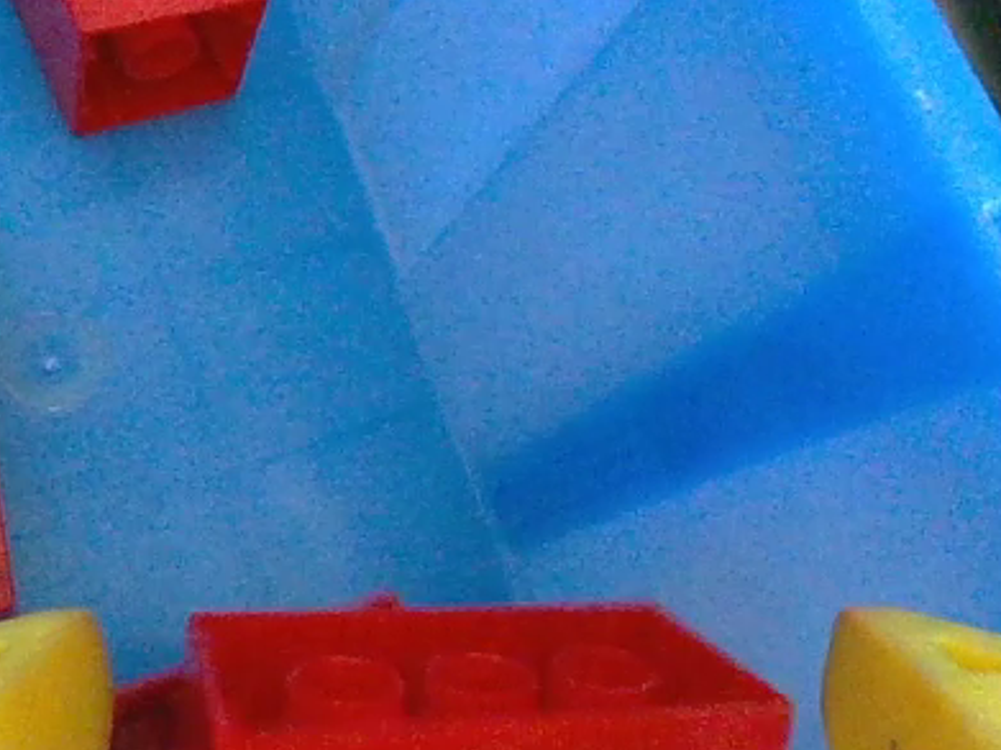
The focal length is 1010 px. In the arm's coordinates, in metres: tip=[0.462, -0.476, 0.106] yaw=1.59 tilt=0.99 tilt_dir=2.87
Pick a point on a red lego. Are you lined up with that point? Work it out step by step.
Red lego: at (485, 748)
Where the gripper would land if it went straight down: (464, 667)
Offset right in the picture ≈ -0.001 m
Offset up in the picture ≈ -0.007 m
Picture right, in the arm's axes = (cos(yaw), sin(yaw)) = (cos(1.59), sin(1.59)) = (-0.019, 1.000)
Picture up, in the arm's axes = (-sin(yaw), cos(yaw)) = (-1.000, -0.019)
Move = offset right · picture right + offset up · picture up = -0.001 · (-0.019, 1.000) + (-0.007) · (-1.000, -0.019) = (0.007, -0.001) m
New position = tip + move = (0.462, -0.476) + (0.007, -0.001) = (0.469, -0.477) m
Distance to move = √(0.007² + (-0.001)²) = 0.007 m
Lined up (within 0.02 m)? 0.007 < 0.02, so yes
